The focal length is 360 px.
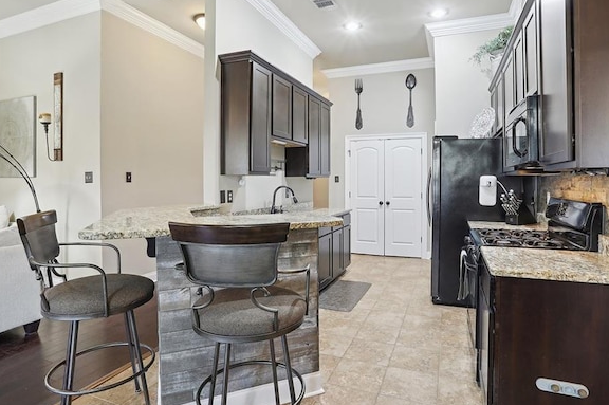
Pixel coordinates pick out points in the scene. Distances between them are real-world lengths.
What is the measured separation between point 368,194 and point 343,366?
3.95 meters

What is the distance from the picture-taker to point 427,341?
277 centimetres

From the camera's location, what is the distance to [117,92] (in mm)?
4048

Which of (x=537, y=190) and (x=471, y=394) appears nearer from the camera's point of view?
(x=471, y=394)

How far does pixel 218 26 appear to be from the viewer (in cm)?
324

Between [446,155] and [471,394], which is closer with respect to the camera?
[471,394]

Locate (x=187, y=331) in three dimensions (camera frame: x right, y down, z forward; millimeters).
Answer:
(-572, 635, 1796)

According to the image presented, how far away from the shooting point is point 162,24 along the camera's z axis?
4.47 metres

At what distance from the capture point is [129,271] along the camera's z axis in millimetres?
4158

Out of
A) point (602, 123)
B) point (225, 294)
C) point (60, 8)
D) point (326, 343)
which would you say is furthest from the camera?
point (60, 8)

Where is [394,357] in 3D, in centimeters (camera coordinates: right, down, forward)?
(64, 109, 251)

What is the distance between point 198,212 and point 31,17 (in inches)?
147

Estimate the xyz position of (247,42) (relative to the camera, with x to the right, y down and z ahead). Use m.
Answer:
(-0.57, -1.62, 3.68)

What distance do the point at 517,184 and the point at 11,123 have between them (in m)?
5.74

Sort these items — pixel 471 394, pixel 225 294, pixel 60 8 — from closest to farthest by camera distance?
pixel 225 294, pixel 471 394, pixel 60 8

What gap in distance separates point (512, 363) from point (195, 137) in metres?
4.71

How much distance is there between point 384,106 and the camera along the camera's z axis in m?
5.99

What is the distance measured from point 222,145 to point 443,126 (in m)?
2.74

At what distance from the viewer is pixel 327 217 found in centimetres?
217

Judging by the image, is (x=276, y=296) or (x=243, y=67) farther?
(x=243, y=67)

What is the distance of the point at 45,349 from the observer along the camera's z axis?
268 cm

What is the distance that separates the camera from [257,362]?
182 cm

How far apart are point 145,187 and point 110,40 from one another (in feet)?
5.36
